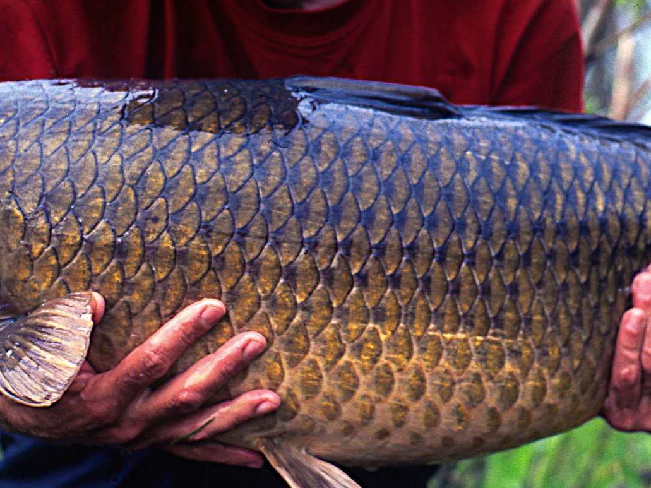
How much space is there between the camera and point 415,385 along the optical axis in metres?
1.51

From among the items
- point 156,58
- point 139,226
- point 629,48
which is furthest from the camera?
point 629,48

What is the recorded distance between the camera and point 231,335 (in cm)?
145

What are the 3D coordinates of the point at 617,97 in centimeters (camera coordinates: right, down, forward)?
(69, -34, 265)

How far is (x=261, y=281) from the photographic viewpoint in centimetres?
145

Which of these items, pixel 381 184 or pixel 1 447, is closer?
pixel 381 184

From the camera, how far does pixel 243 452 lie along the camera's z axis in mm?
1544

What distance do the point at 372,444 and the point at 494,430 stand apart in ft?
0.58

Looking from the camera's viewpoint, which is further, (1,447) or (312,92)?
(1,447)

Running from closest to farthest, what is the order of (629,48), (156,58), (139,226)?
(139,226) < (156,58) < (629,48)

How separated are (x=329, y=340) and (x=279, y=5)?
672 millimetres

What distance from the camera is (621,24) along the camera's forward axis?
349 cm

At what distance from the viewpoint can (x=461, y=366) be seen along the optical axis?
152cm

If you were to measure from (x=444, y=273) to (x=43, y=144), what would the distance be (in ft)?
1.83

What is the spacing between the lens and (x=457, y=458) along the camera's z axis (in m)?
1.60

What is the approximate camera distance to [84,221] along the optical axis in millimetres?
1427

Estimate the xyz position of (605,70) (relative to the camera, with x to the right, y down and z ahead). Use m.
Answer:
(1.45, -0.90, 5.84)

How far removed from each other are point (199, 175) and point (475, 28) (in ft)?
2.29

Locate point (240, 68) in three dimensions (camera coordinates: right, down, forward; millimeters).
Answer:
(-141, -292, 1875)

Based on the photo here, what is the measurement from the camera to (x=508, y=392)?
156 centimetres

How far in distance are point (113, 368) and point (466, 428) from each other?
48 cm

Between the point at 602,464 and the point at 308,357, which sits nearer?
the point at 308,357

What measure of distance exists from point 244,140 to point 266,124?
4 centimetres
